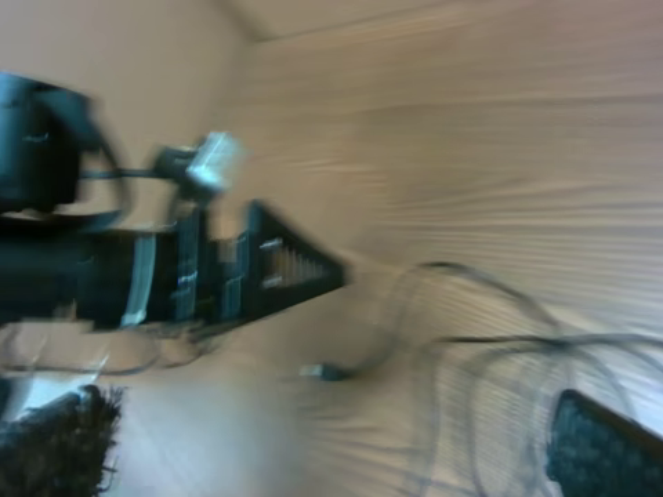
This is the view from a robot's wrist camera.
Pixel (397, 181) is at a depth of 21.6 in.
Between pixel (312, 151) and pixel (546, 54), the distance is 13.3 in.
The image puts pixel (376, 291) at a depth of 19.9 in.
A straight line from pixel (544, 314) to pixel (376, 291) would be 7.1 in long.
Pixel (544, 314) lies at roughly 15.1 in from the camera.
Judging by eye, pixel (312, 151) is 26.9 in from the camera.
